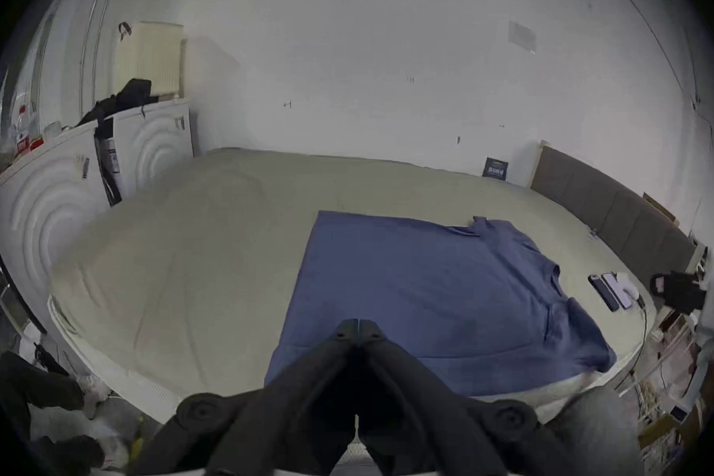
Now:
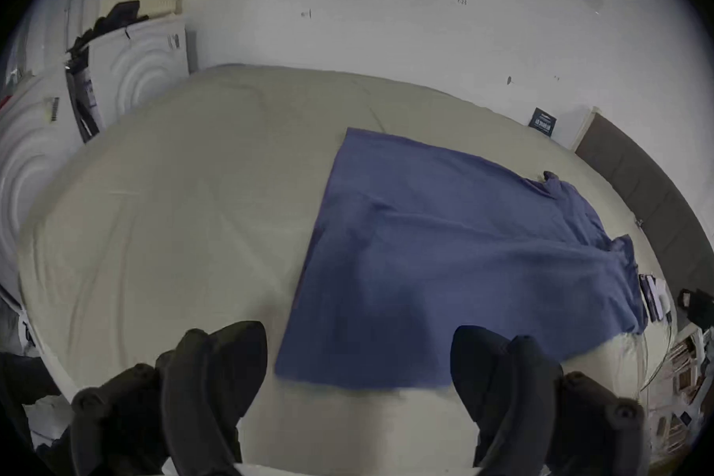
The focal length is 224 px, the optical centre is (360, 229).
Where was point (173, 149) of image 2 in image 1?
[205, 225]
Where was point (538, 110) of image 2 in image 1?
[489, 159]
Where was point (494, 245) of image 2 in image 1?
[407, 274]
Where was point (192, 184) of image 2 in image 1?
[226, 249]
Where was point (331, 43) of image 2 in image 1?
[309, 129]
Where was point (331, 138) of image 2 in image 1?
[309, 219]
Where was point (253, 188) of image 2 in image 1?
[264, 252]
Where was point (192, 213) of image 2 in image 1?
[229, 265]
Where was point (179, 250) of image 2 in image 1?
[225, 284]
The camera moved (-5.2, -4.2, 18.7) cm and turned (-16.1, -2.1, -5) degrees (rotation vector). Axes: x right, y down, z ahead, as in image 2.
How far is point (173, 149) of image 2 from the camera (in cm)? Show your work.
Match in image 1: (205, 225)
Lens distortion: too large to triangulate
Depth ≈ 26.8 cm
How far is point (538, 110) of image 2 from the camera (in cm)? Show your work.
Match in image 1: (489, 159)
Lens distortion: too large to triangulate
Depth ≈ 84.0 cm
